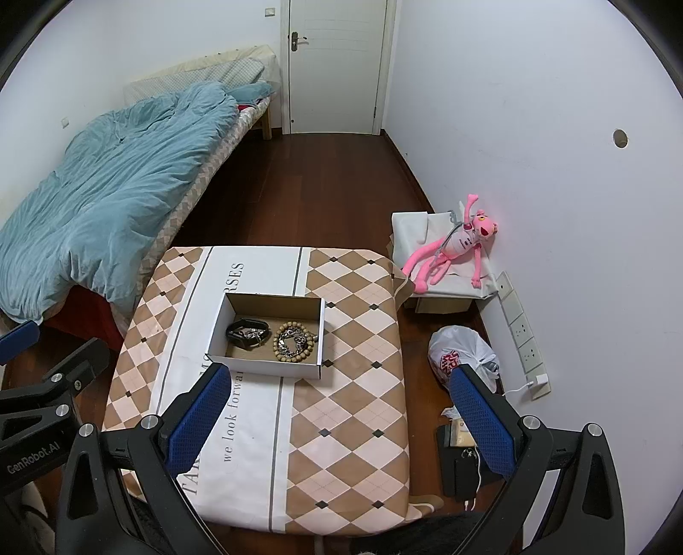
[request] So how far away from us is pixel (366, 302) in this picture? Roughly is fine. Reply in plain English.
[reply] Seen from the camera, pixel (366, 302) lies at a depth of 52 centimeters.
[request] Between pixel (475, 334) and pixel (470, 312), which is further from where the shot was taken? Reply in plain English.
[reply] Measured from the camera, the farther of pixel (470, 312) and pixel (475, 334) is pixel (470, 312).
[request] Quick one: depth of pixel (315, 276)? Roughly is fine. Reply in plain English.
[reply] In camera coordinates, pixel (315, 276) has a depth of 55 centimeters.
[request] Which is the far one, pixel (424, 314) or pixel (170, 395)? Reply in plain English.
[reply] Of pixel (424, 314) and pixel (170, 395), the camera is farther from pixel (424, 314).
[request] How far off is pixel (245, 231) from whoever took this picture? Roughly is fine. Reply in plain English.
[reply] From the viewpoint of this photo, pixel (245, 231) is 130 centimeters away.
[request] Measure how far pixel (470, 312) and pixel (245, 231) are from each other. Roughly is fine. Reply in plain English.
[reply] As the crow flies, pixel (470, 312) to pixel (245, 231) is 115 centimeters.
